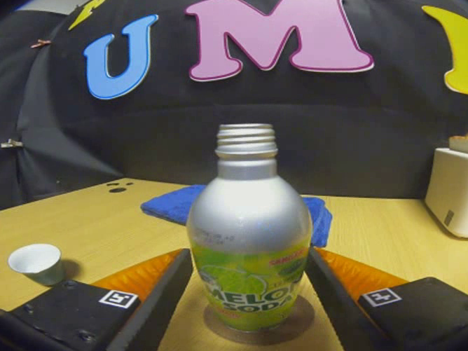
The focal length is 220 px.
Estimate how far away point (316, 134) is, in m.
0.43
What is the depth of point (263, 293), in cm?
11.7
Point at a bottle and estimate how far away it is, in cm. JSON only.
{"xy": [248, 218], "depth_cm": 10.7}
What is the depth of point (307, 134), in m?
0.44
